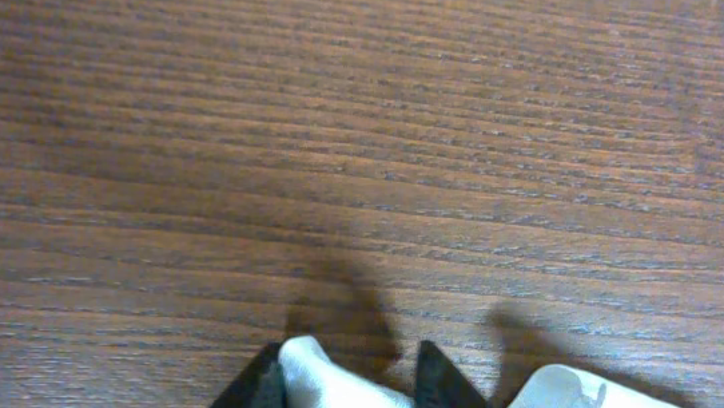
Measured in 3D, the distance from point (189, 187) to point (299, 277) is 3cm.
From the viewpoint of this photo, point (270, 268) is 10cm away.
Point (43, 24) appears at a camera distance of 10cm.
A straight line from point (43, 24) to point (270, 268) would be 8cm long.
